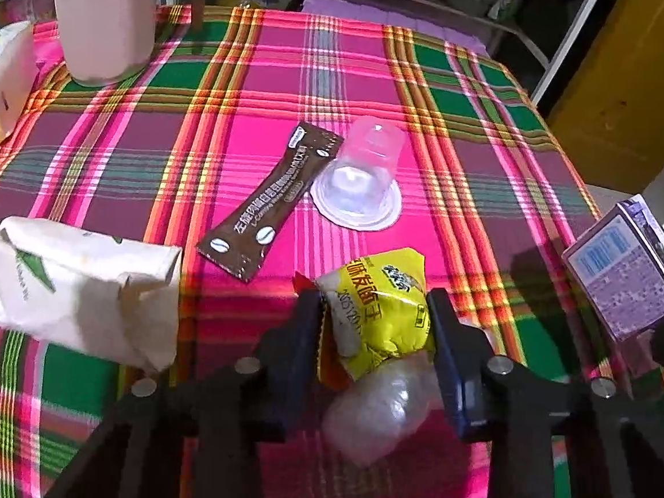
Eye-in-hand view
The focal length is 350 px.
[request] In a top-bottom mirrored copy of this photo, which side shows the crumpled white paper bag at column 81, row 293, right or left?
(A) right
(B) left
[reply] B
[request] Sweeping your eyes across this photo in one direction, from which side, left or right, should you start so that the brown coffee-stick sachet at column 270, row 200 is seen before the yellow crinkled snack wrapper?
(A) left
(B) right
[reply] A
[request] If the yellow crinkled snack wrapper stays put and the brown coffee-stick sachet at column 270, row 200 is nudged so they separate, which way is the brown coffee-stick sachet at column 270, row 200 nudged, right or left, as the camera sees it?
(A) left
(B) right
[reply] A
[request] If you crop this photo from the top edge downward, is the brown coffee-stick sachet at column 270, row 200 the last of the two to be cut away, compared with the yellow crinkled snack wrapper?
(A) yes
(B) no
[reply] B
